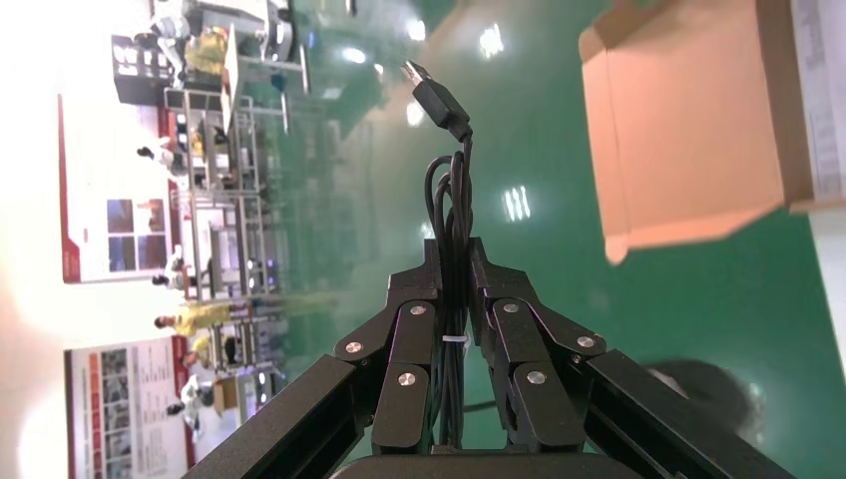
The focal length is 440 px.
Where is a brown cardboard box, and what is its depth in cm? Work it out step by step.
Pixel: (691, 67)
Edge pixels: (590, 134), (803, 107)
Apparent size = sqrt((803 - 590)**2 + (134 - 107)**2) = 215 px
True size ~ 22.7 cm
Depth = focal length * true size / apparent size = 440 * 22.7 / 215 = 46.5 cm
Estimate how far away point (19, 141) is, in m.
5.50
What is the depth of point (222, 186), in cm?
574.3
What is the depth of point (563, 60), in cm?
65.1
